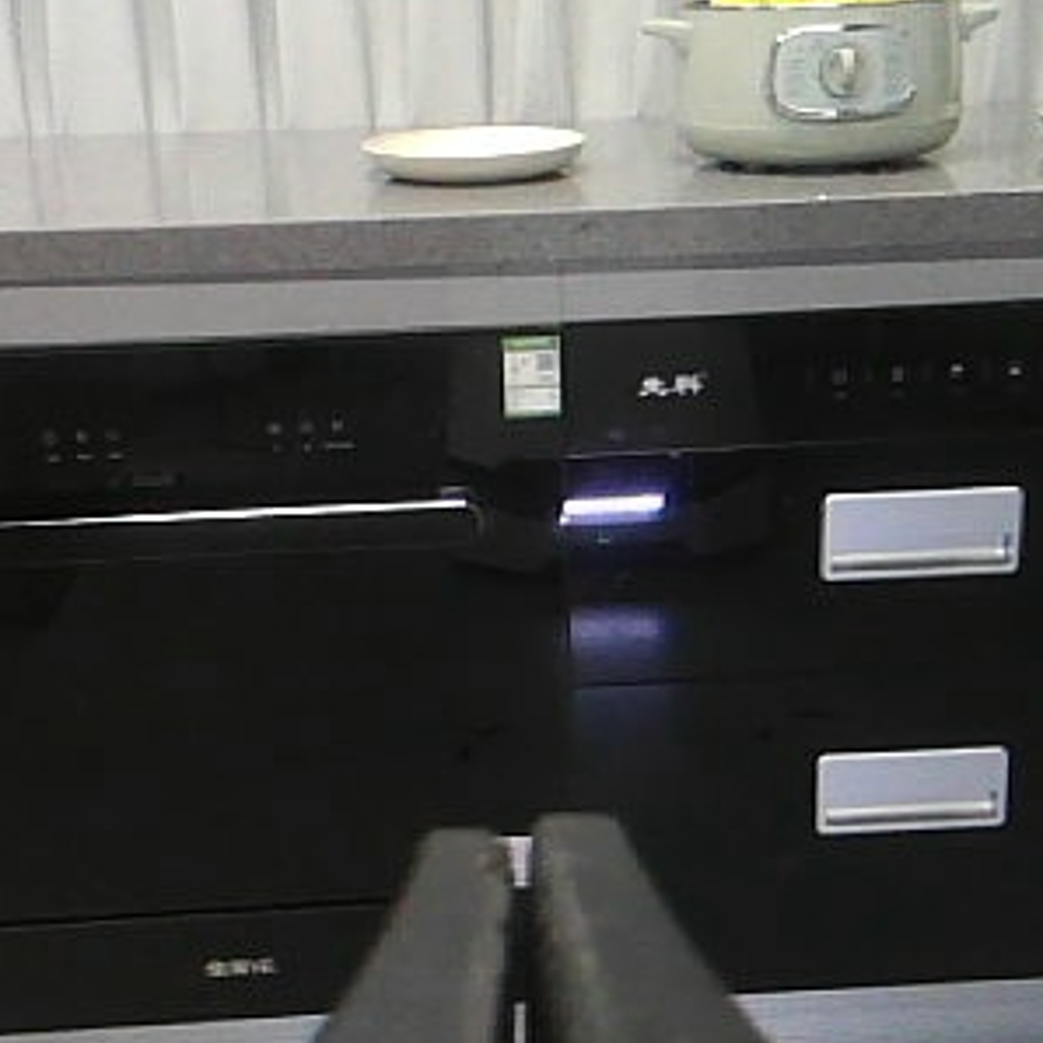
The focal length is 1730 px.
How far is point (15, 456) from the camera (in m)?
1.363
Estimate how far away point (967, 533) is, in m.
1.435
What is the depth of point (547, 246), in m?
1.330
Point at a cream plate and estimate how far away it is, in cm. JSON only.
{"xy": [502, 148], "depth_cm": 156.6}
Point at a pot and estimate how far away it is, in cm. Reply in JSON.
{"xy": [789, 85], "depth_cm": 140.4}
